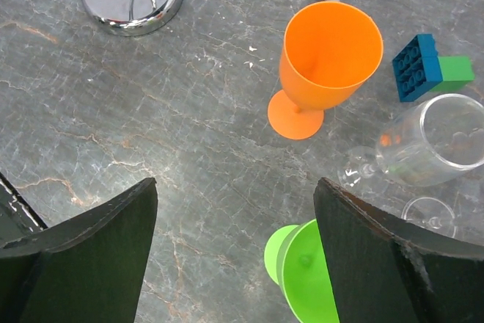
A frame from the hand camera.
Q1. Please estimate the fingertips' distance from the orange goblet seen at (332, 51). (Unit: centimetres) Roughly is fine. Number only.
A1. 23

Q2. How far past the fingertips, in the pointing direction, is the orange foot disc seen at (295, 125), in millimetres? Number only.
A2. 204

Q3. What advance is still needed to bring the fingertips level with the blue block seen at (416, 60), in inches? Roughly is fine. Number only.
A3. 10

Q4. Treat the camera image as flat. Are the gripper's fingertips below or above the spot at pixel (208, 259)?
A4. above

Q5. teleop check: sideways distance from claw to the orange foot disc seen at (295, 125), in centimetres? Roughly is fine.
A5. 8 to the right

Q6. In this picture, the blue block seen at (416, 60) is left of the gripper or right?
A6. right

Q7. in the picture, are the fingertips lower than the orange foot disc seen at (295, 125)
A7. yes

